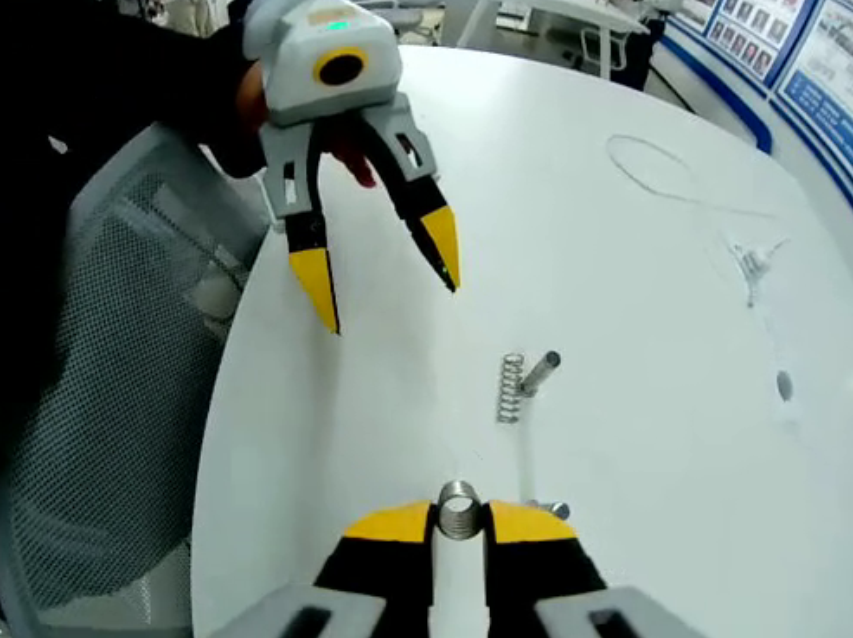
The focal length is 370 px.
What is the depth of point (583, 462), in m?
0.252
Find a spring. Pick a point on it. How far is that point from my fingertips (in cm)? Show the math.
Where the fingertips would meet: at (472, 498), depth ~ 12.5 cm
Spring: at (514, 362), depth ~ 27.3 cm
Forward = object depth - fingertip depth = 27.3 - 12.5 = 14.8 cm
Right of the fingertips ~ 3.6 cm
Down from the fingertips ~ -3.9 cm
Distance = sqrt(forward**2 + right**2 + down**2) = sqrt(14.8**2 + 3.6**2 + (-3.9)**2) = 15.7 cm
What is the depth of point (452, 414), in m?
0.258
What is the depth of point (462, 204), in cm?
35.4
